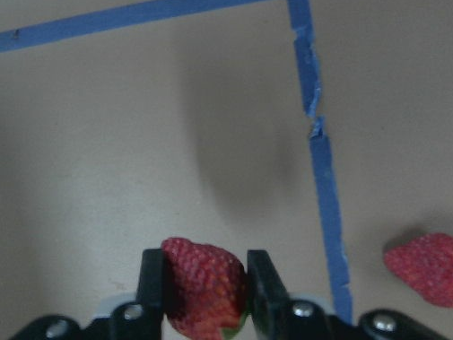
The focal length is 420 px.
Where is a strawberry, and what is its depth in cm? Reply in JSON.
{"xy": [426, 263], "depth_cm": 17.5}
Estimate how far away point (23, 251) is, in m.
0.216
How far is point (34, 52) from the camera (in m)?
0.207
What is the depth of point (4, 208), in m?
0.215
